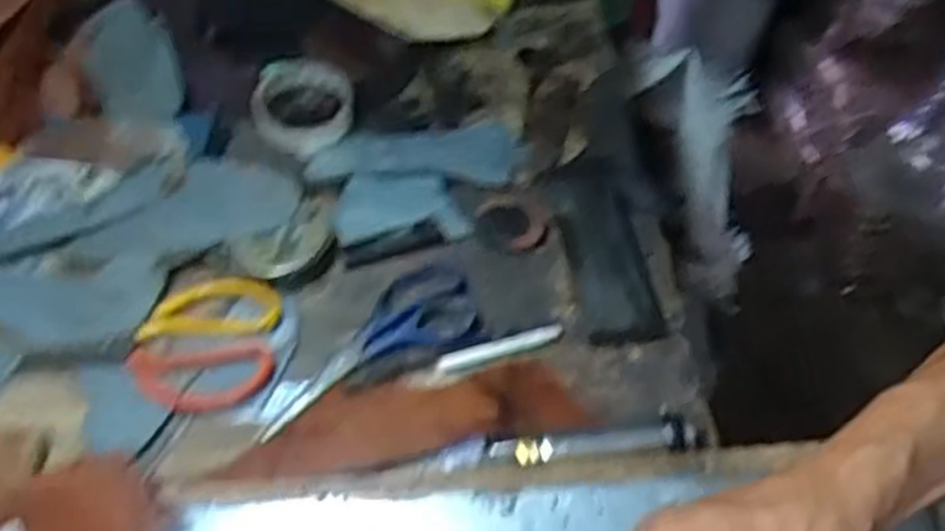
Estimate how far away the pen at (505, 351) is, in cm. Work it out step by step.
Opposite edges: (432, 370), (563, 328)
Physical span parallel to the image plane ≈ 9.3 cm
Span in pixels = √((563 − 432)² + (370 − 328)²) = 138 px
Focal length ≈ 880 px
Distance from the camera = focal length × physical span ÷ span in pixels = 880 × 9.3 ÷ 138 = 59.3 cm
